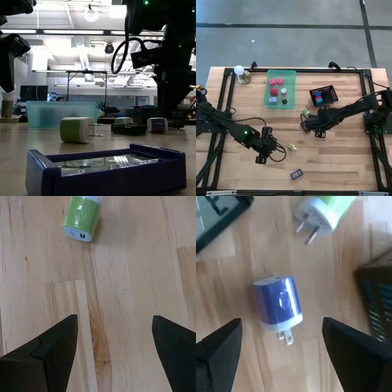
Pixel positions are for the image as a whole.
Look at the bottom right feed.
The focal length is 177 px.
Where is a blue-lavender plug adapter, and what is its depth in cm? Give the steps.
Pixel: (278, 306)
Opposite edges: (259, 315), (300, 306)
Size in pixels = sqrt((300 - 259)^2 + (315 - 306)^2) = 42 px
True size ≈ 3.0 cm
Depth = focal length * true size / size in pixels = 177 * 3.0 / 42 = 12.6 cm
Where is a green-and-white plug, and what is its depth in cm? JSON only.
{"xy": [324, 211], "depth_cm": 11.8}
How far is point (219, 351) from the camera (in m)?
0.07
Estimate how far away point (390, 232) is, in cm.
18.3
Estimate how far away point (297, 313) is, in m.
0.12
